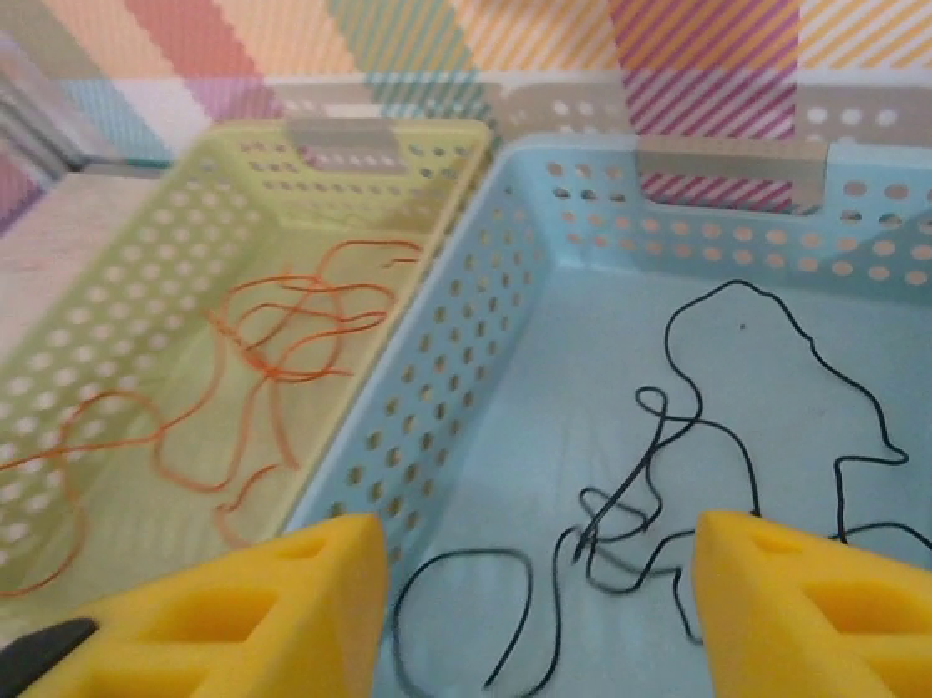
Say how far the tool tip is from the yellow-green basket at <99, 346>. Answer in meters. Tell me briefly.

Roughly 0.365 metres.

Does the pale-blue perforated plastic basket at <490, 328> lie on the left-hand or right-hand side of the gripper? Tell me briefly.

I'd say left.

What is the distance between the camera and the pale-blue perforated plastic basket at <490, 328>? Answer in meters. Tell me briefly.

It's 0.318 metres away.

